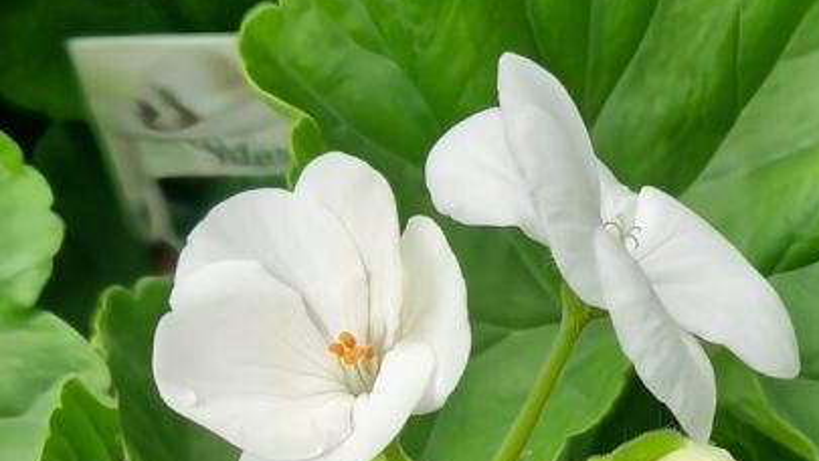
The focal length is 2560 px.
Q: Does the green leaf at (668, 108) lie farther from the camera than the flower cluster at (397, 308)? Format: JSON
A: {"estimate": true}
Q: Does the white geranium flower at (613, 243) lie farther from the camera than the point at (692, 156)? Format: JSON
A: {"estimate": false}
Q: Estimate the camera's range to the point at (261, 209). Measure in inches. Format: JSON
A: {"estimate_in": 13.1}
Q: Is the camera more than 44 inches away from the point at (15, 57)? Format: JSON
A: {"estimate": false}
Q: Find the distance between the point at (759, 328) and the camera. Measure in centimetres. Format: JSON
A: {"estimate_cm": 31.5}
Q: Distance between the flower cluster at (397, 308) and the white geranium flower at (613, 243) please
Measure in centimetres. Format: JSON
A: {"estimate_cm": 3.7}
